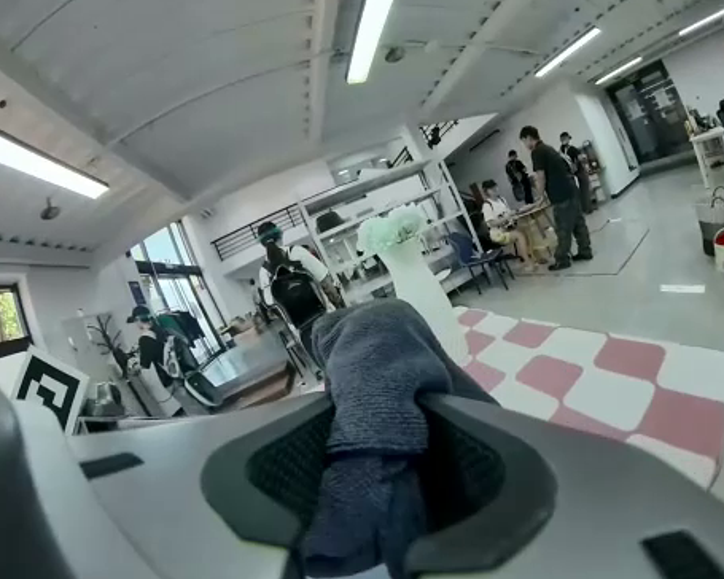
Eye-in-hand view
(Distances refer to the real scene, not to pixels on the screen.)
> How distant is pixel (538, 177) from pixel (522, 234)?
0.80m
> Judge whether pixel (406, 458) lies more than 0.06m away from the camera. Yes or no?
Yes
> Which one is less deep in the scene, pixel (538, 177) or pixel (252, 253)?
Pixel (538, 177)
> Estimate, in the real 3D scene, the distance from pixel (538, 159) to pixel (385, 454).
2.75m
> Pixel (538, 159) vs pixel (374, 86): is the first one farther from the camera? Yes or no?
No
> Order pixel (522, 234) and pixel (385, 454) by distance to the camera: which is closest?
Pixel (385, 454)
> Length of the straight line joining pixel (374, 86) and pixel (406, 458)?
3.31m
